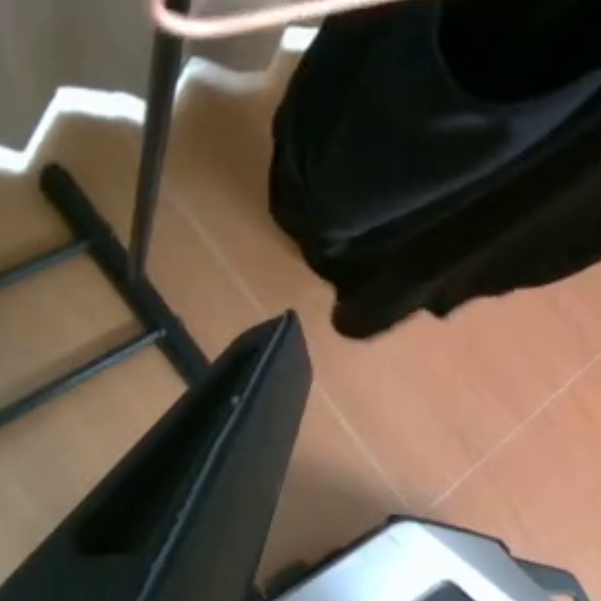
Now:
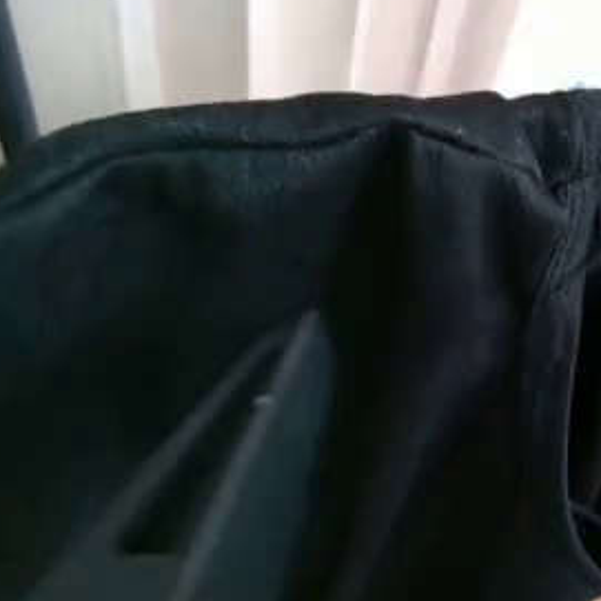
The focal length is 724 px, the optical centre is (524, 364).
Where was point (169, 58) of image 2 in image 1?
out of view
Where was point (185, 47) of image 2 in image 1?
out of view
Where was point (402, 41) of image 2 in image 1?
out of view
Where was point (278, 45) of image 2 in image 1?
out of view
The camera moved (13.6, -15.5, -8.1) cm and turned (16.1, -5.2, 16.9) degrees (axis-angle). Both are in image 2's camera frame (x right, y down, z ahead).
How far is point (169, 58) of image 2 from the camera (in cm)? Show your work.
Same point in image 1: out of view, so can't triangulate
Estimated depth ≈ 73.6 cm
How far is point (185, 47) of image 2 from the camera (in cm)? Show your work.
Same point in image 1: out of view, so can't triangulate
Estimated depth ≈ 73.8 cm
